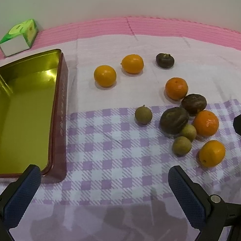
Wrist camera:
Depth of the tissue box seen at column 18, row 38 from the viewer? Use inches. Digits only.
12.2
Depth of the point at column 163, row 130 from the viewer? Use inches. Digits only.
7.9
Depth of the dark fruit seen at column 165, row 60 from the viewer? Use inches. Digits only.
10.7
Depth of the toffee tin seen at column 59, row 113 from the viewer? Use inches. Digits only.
7.4
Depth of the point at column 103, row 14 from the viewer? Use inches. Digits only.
16.4
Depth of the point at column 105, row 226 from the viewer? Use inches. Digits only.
5.7
